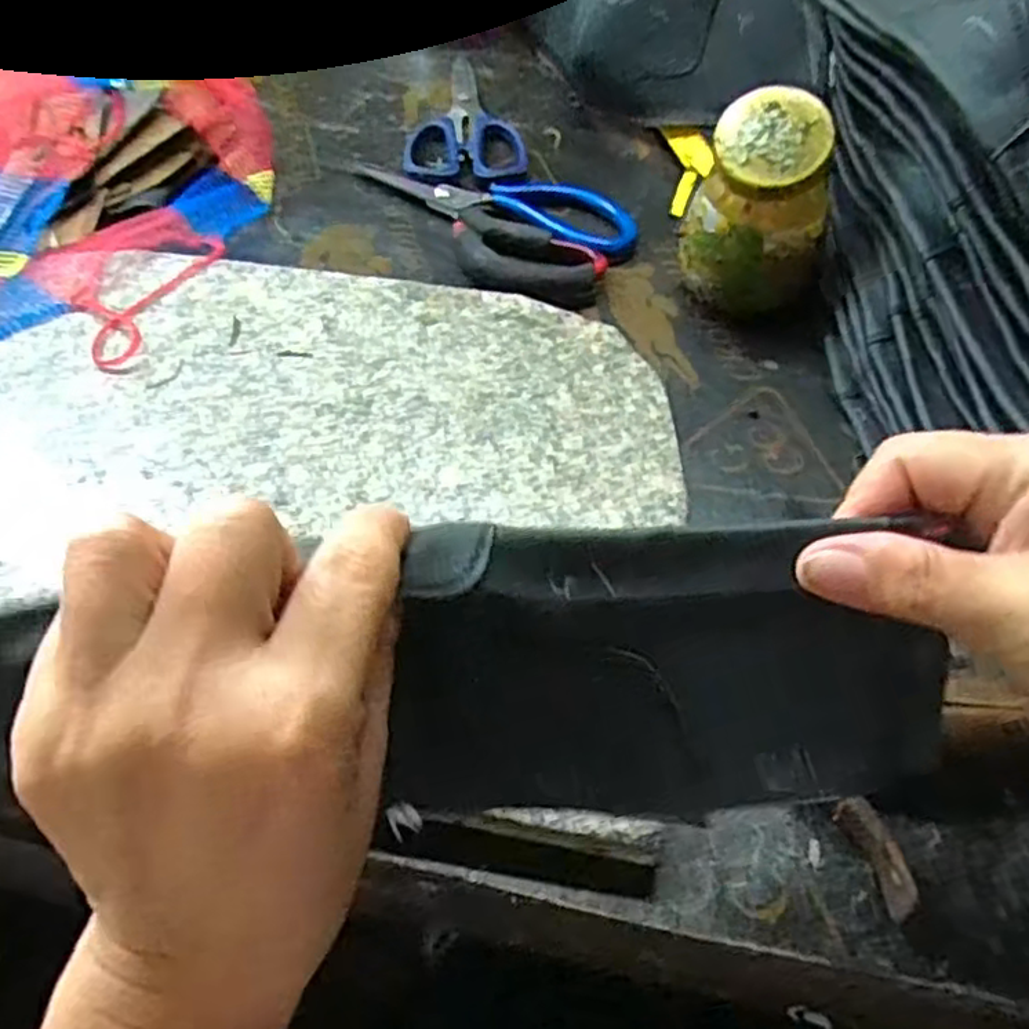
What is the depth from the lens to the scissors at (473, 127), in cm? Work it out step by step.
Edge pixels: (456, 56), (455, 181)
Physical size across the view ~ 8.8 cm
Size in pixels = sqrt((456 - 455)**2 + (181 - 56)**2) = 125 px
Focal length ~ 860 px
Distance = focal length * physical size / size in pixels = 860 * 8.8 / 125 = 60.5 cm
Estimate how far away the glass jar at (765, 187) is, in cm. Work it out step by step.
Edge pixels: (800, 88), (725, 314)
Physical size across the view ~ 12.2 cm
Size in pixels = sqrt((800 - 725)**2 + (314 - 88)**2) = 238 px
Distance = focal length * physical size / size in pixels = 860 * 12.2 / 238 = 44.1 cm
